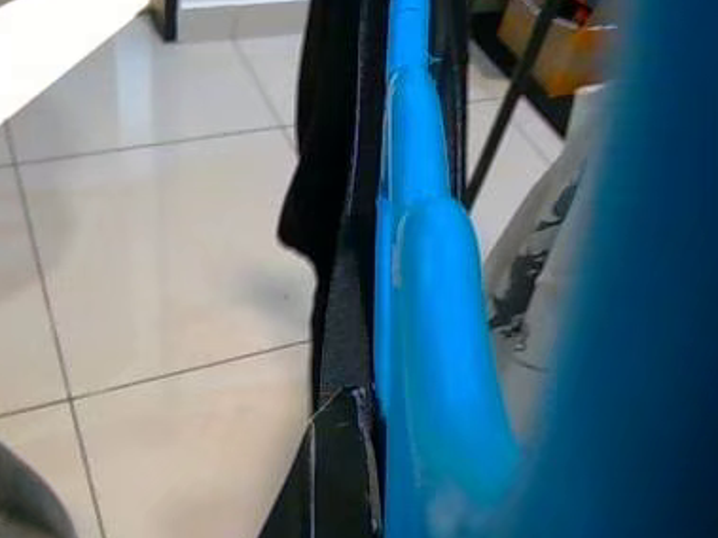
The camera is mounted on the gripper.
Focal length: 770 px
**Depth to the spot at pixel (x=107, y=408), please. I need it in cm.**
approximately 111.1 cm

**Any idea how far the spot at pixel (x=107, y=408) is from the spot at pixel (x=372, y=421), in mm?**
approximately 1112 mm

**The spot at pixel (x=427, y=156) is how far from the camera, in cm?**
approximately 10.1 cm

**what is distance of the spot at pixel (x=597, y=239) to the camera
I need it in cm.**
approximately 5.9 cm

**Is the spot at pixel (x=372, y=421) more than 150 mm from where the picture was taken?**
no

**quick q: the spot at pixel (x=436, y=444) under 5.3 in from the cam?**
yes

